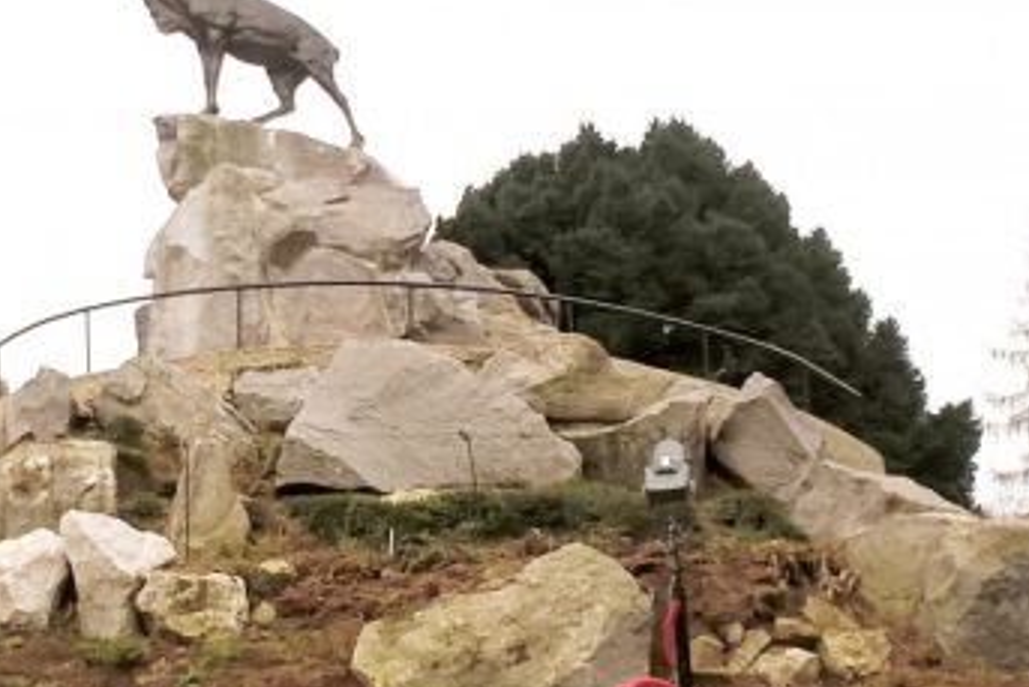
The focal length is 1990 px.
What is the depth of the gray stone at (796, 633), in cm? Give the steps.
Endpoints: (772, 628), (820, 636)
Physical span ≈ 30.7 cm
Span in pixels = √((820 - 772)² + (636 - 628)²) = 49 px
Depth = focal length · physical span / span in pixels = 1990 · 30.7 / 49 = 1246.8 cm
